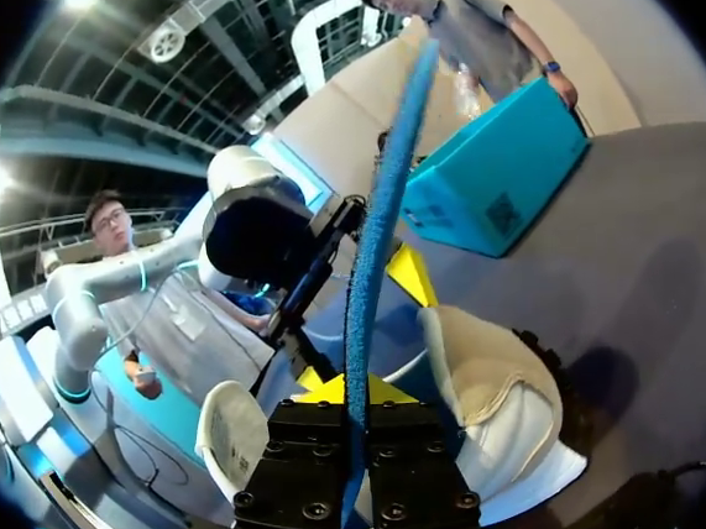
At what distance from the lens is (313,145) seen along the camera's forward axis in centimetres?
185.4

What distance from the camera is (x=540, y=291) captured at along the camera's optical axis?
199 mm

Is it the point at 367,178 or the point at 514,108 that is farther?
the point at 367,178

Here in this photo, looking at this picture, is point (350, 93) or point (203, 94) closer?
point (350, 93)

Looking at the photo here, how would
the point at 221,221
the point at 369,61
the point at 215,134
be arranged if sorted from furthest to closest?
the point at 215,134 → the point at 369,61 → the point at 221,221

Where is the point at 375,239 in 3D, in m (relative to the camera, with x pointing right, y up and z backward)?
(0.006, 0.007, -0.069)

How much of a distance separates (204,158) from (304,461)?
644.3 centimetres

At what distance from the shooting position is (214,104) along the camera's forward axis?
4044 mm

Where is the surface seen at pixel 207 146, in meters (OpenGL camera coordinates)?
(-3.317, 2.742, -4.838)

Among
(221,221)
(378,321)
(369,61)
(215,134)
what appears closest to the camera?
(221,221)

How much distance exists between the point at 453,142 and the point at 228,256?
0.644 meters

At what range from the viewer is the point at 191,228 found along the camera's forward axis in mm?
1668

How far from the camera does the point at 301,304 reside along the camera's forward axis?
0.217 m

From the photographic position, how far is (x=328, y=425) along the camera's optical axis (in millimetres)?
66

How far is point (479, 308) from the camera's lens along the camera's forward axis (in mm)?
260

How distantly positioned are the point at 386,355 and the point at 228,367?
663 mm

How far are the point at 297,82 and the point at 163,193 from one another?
3889 mm

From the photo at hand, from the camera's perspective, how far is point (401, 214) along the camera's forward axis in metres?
0.599

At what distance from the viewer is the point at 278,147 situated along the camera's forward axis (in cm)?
179.9

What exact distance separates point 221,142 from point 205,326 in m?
5.780

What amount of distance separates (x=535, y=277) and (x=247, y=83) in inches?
234.38

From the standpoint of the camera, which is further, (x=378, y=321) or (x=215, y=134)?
(x=215, y=134)

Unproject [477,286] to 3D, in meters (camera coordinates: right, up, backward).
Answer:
(0.154, -0.025, -0.294)
